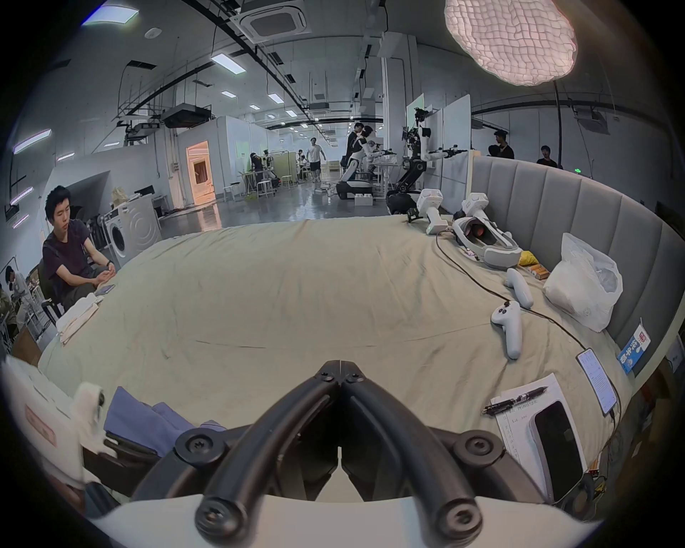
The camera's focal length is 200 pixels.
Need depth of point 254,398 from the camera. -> Approx. 23.4cm.
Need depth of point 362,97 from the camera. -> Approx. 504.7cm.
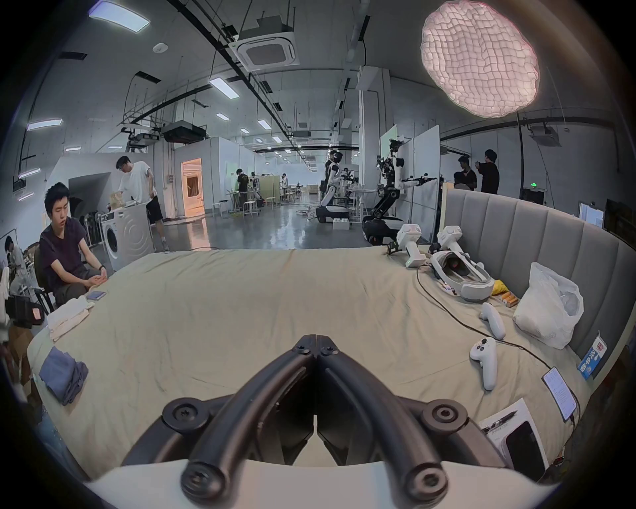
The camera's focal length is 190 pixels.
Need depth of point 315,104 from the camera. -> Approx. 557.6cm.
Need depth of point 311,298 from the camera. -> Approx. 55.7cm.
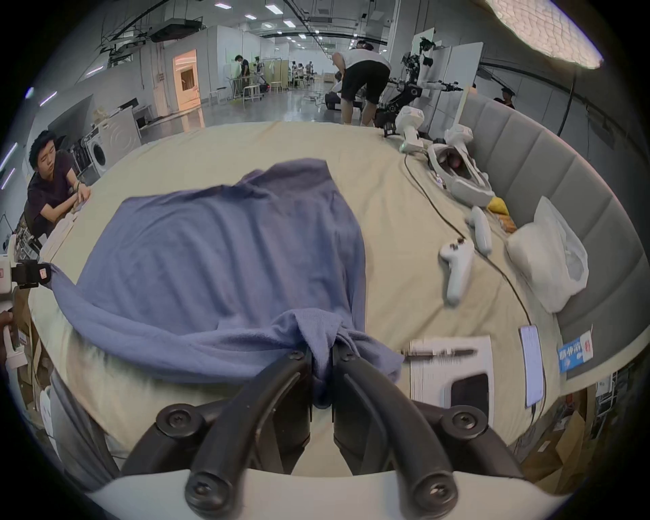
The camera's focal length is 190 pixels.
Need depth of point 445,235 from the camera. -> Approx. 35.1cm.
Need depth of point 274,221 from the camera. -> Approx. 32.6cm.
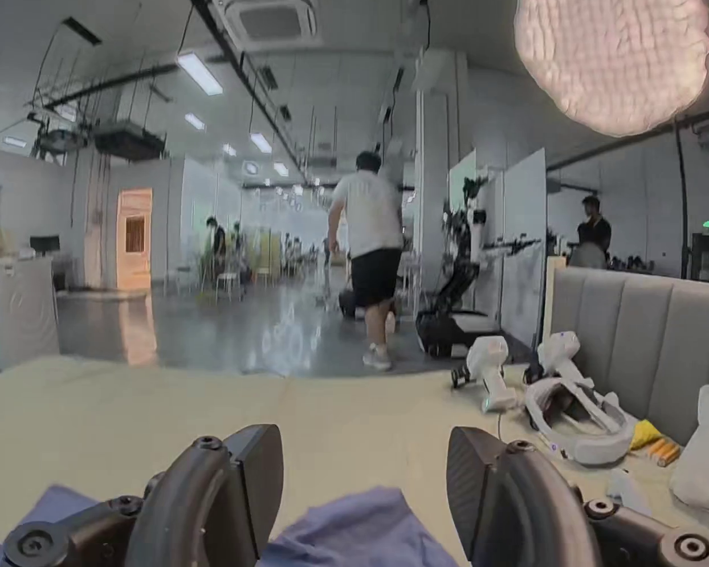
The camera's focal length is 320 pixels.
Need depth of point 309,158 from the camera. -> Approx. 740.1cm.
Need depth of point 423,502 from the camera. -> Approx. 43.3cm.
